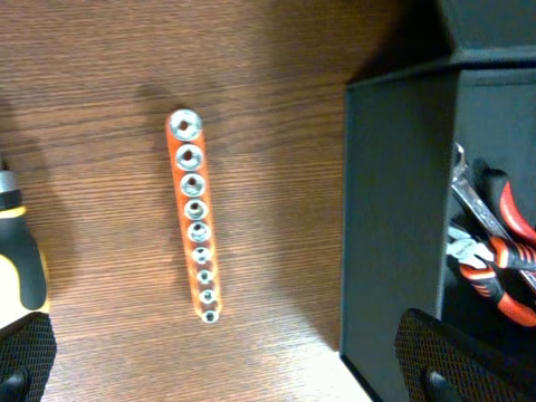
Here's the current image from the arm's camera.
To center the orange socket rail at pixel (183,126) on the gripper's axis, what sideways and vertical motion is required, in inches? 0.9 to the left, then 1.0 up
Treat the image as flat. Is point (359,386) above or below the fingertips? below
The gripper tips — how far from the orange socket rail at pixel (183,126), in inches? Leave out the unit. 4.6
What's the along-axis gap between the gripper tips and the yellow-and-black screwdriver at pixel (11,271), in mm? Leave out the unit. 70
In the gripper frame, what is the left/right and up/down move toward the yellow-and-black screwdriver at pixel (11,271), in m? 0.103 to the left, then 0.034 down
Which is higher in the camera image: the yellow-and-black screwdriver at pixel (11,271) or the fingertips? the yellow-and-black screwdriver at pixel (11,271)
